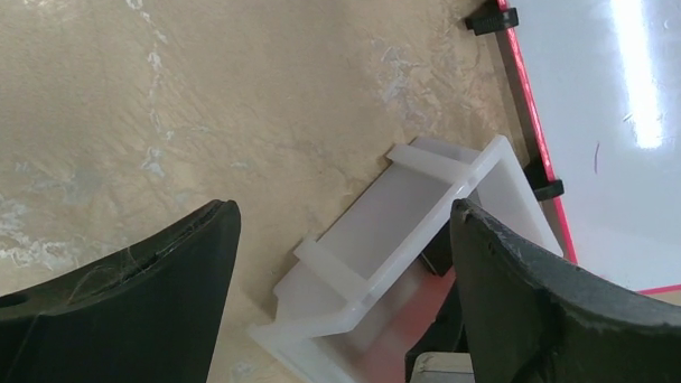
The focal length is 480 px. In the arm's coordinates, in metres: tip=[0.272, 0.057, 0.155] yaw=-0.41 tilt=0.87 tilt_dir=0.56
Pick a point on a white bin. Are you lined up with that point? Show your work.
White bin: pixel (358, 292)
Spot straight below the gripper: (204, 141)
Error right in the picture: about 0.055 m
Error up in the picture: about -0.073 m
Picture right, in the arm's axes = (cos(yaw), sin(yaw)) = (cos(-0.41), sin(-0.41)) = (0.917, -0.399)
Picture up, in the arm's axes = (-sin(yaw), cos(yaw)) = (0.399, 0.917)
Move = error right * picture right + error up * picture up = 0.055 * (0.917, -0.399) + (-0.073) * (0.399, 0.917) = (0.021, -0.089) m
Target = tip + move = (0.272, 0.057) + (0.021, -0.089) = (0.293, -0.032) m
Length of the move = sqrt(0.021^2 + (-0.089)^2) = 0.091 m
Lined up (within 0.02 m)? 0.091 >= 0.02, so no
